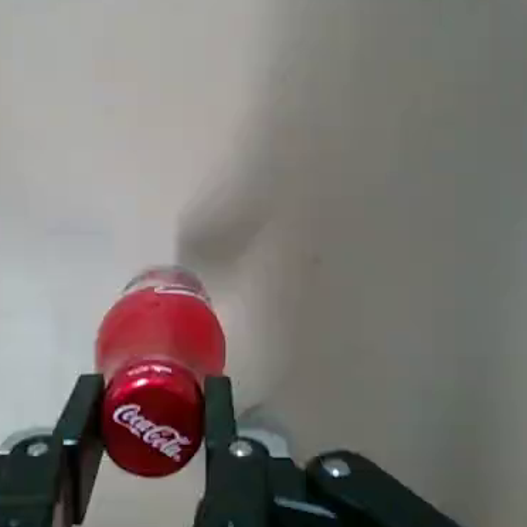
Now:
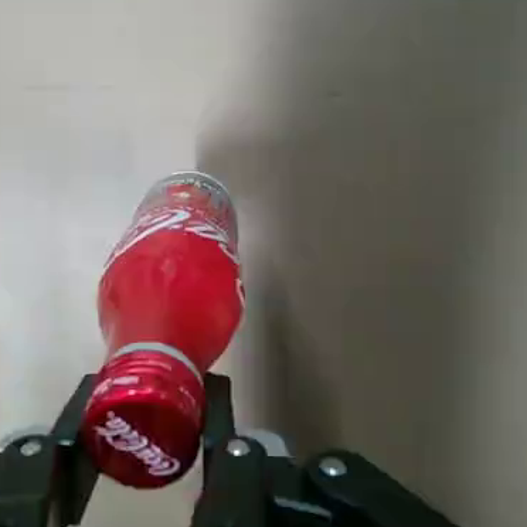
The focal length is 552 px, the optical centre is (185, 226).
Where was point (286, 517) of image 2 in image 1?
on the gripper
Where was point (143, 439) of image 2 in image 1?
moved
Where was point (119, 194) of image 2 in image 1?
hidden
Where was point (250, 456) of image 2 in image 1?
on the gripper
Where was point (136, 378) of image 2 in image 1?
moved
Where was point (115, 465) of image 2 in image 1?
moved
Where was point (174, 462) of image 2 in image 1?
moved
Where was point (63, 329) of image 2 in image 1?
hidden
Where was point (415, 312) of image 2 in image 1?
hidden
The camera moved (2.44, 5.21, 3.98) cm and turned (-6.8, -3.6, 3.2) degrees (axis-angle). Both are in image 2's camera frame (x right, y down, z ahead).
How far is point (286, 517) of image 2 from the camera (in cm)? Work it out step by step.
Match in image 1: it moves with the camera, so can't triangulate
Estimated depth ≈ 9.8 cm
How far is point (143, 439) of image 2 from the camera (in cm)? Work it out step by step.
Match in image 1: it moved, so can't triangulate
Estimated depth ≈ 12.3 cm
